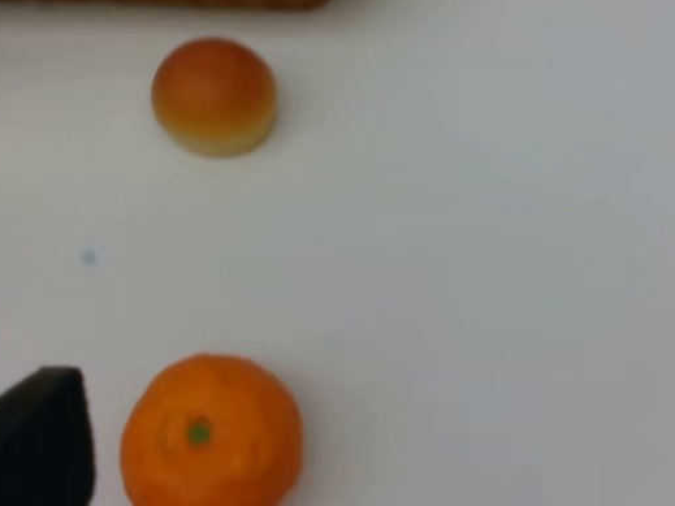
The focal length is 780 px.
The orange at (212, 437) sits 8.0 inches from the gripper's fingertips.
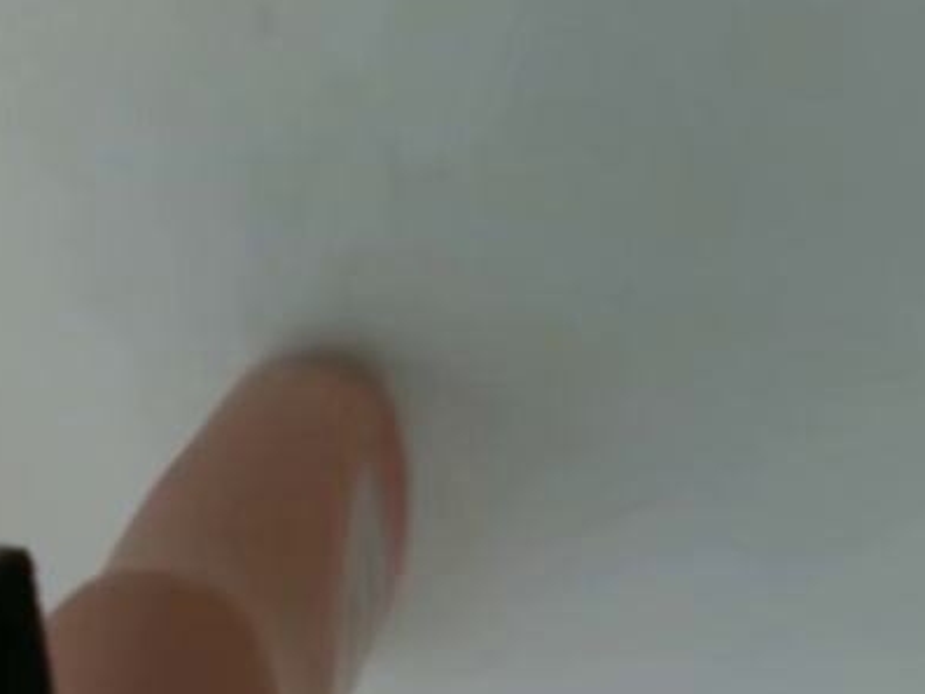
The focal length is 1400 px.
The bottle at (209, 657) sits 2.0 inches from the gripper's fingertips.
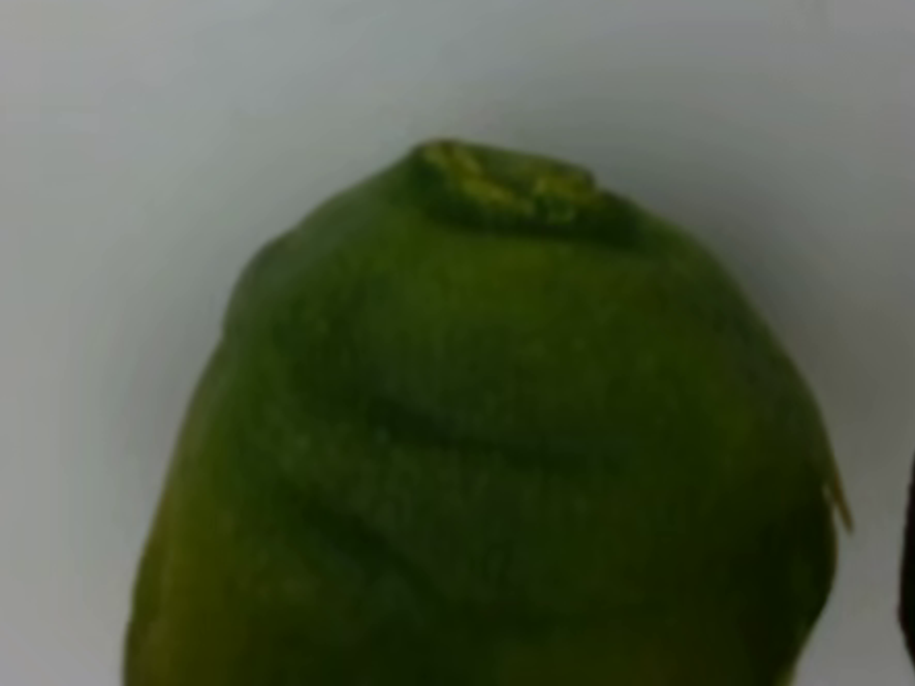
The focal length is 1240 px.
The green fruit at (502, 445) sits 1.0 inches from the gripper's fingertips.
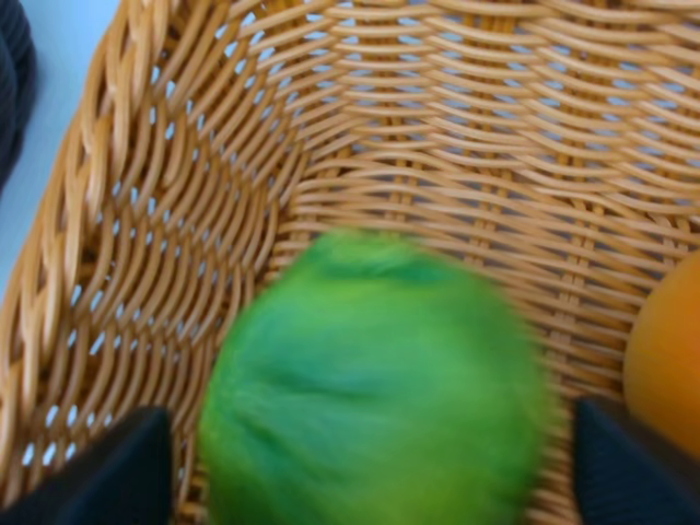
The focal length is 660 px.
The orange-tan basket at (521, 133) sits 4.0 inches from the gripper's fingertips.
